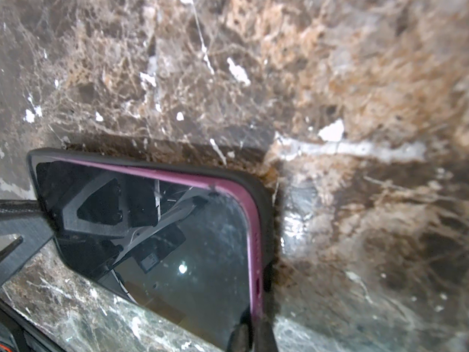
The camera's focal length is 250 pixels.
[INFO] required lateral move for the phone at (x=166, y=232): left
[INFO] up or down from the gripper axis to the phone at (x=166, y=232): up
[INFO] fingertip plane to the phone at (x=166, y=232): 2 cm
